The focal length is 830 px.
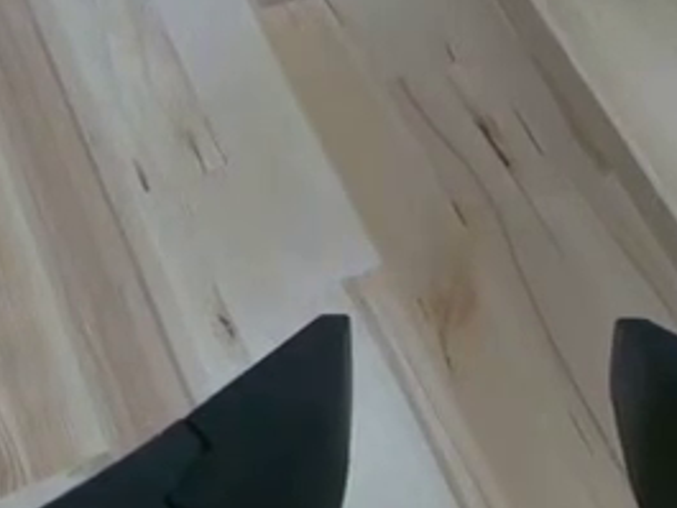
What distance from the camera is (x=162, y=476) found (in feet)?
0.221

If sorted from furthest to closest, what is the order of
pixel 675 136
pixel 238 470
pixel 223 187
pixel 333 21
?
pixel 333 21 → pixel 223 187 → pixel 675 136 → pixel 238 470

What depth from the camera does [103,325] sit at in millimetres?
340

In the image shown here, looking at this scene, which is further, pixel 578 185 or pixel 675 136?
pixel 578 185

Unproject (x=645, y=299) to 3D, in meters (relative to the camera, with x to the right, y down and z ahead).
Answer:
(0.143, 0.021, 0.378)

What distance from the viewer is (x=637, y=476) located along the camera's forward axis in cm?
9.6

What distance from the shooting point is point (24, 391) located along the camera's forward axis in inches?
12.80

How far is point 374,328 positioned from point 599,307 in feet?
0.344

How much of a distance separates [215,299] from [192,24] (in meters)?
0.145

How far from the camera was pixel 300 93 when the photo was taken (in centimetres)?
40.0

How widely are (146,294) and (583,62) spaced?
19.9 centimetres

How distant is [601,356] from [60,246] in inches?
9.26

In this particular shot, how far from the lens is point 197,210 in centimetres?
36.7

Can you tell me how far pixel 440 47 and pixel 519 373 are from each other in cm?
17.5

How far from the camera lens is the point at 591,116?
24.0 cm

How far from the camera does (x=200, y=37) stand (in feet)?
1.334

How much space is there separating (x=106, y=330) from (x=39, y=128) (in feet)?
0.326

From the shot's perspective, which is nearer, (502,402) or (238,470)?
(238,470)

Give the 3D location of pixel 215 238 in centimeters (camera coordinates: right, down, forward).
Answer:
(-5.1, -0.7, 36.2)

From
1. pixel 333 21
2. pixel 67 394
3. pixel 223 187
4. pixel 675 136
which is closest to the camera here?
pixel 675 136

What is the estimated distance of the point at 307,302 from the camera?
1.167 ft

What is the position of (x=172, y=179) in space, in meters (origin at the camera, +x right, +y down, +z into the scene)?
(-0.072, -0.033, 0.372)
